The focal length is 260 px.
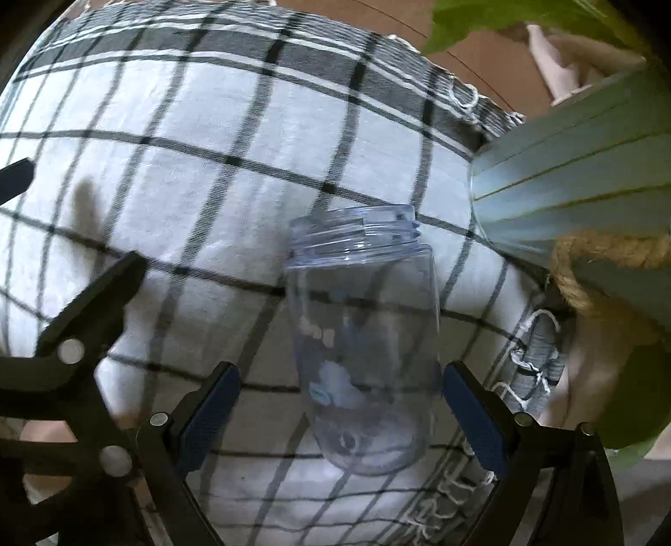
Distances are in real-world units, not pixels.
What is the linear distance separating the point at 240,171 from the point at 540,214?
0.556ft

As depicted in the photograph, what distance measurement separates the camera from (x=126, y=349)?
0.369ft

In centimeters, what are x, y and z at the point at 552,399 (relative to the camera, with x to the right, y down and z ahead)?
(22.6, 12.6, 17.9)

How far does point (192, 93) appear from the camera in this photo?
10.6 centimetres

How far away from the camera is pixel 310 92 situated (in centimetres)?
12.9

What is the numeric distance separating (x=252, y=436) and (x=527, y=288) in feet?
0.879

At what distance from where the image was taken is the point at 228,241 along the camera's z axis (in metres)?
0.127

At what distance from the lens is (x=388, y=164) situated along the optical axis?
0.150m

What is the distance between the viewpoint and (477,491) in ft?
0.597

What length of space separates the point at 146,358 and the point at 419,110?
0.236 meters

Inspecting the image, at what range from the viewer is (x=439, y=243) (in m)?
0.170

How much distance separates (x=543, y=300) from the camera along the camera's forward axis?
0.200 meters

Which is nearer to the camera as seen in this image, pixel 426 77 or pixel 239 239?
pixel 239 239

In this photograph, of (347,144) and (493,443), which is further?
(347,144)

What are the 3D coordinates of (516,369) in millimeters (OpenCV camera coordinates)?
(181, 93, 203)

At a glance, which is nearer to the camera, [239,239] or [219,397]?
[219,397]

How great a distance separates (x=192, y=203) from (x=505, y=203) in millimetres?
190

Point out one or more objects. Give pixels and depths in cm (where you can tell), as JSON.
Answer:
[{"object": "checked cloth", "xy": [200, 202], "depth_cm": 11.9}, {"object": "pale green vase", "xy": [572, 202]}]
